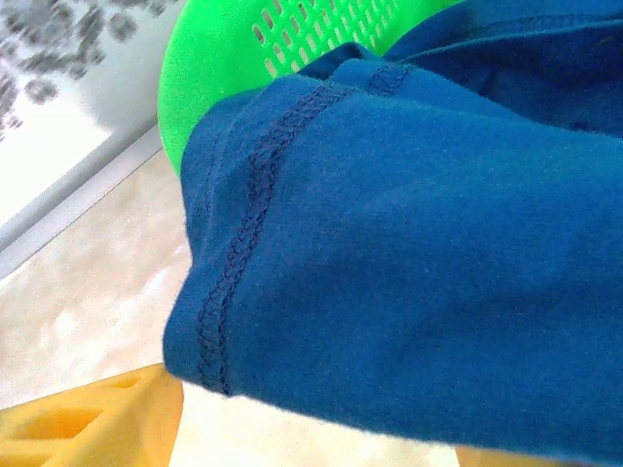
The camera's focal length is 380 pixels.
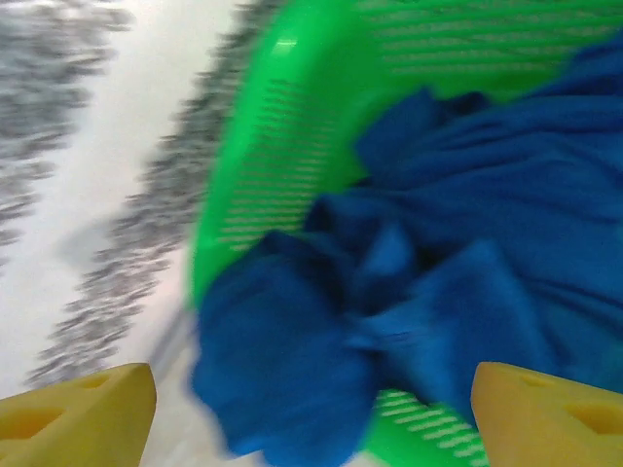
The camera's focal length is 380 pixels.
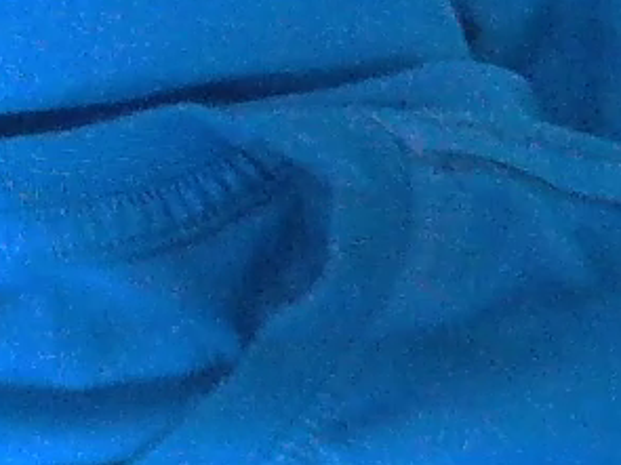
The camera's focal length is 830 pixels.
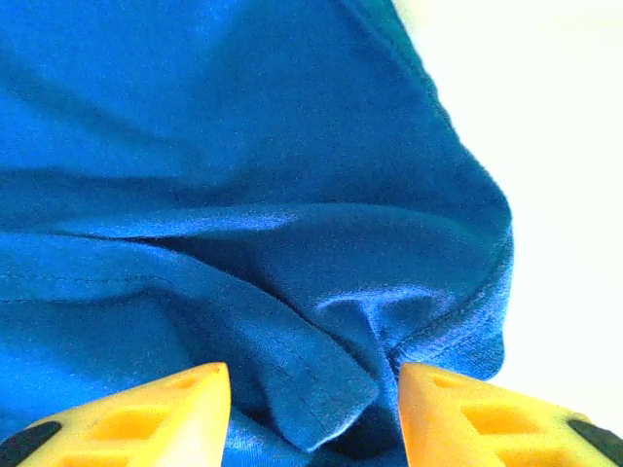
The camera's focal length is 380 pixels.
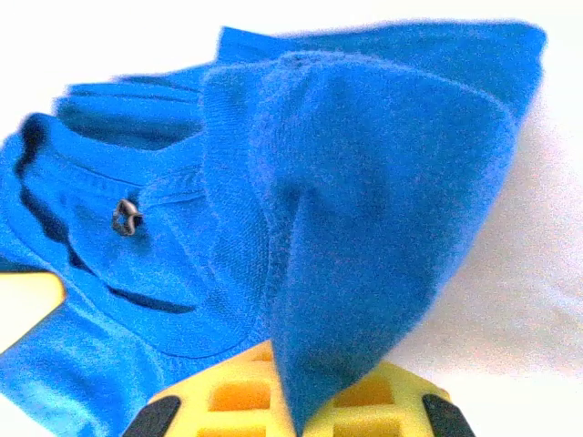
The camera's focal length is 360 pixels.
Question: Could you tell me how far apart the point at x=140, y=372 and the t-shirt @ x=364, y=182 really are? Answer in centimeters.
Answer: 13.5

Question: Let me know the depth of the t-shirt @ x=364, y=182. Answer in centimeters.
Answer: 9.0

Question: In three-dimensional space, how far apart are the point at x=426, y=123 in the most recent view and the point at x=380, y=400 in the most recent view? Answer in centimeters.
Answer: 6.2

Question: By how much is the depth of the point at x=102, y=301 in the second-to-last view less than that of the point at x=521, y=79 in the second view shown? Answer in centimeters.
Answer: 12.7

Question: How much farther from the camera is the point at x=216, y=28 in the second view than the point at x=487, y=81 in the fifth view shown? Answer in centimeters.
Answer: 19.9

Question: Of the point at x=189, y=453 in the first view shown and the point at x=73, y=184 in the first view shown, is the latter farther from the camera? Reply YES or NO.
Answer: YES.

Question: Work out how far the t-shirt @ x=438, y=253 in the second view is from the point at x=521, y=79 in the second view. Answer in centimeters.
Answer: 14.9

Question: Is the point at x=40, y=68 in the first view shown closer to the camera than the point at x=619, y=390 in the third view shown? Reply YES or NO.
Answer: NO.

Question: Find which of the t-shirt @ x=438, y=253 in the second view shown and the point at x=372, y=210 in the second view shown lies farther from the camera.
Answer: point at x=372, y=210 in the second view shown

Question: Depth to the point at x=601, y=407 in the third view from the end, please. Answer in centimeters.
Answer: 15.0

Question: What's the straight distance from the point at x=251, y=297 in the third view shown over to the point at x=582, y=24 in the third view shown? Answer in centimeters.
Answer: 9.1

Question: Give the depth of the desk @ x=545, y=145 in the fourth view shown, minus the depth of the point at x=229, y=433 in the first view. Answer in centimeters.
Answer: -4.6

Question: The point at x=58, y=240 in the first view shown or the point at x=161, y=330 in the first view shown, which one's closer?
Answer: point at x=161, y=330 in the first view shown

